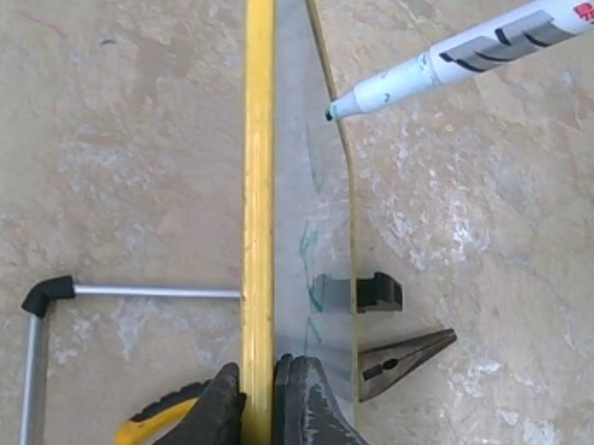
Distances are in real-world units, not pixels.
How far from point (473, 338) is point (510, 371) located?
0.078ft

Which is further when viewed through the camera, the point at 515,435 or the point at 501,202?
the point at 501,202

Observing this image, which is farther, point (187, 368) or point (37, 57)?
point (37, 57)

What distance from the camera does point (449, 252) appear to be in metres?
0.369

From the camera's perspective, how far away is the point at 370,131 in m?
0.381

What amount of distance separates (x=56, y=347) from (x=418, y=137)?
20.5 cm

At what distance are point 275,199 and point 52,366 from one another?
0.232m

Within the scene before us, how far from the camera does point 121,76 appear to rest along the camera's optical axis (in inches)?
14.77

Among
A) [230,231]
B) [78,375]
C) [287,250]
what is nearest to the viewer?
[287,250]

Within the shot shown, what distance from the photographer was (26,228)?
0.350 metres

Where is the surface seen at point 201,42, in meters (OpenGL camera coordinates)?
(-0.049, 0.092, -0.384)

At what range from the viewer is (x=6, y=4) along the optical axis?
14.90 inches

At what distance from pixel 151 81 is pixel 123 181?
0.178ft

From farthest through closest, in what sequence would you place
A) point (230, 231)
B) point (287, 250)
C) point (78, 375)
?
1. point (230, 231)
2. point (78, 375)
3. point (287, 250)

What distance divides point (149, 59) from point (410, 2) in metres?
0.142

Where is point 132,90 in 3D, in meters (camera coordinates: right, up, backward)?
(-0.082, 0.065, -0.374)

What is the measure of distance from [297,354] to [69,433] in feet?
0.690

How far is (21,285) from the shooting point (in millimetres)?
343

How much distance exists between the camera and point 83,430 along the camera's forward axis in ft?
1.078

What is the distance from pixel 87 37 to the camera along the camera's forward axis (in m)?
0.379

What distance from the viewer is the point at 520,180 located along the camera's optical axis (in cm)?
38.4

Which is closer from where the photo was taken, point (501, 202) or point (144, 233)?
point (144, 233)

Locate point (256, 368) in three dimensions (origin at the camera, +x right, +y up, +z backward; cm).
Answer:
(-0.7, -2.5, -12.8)
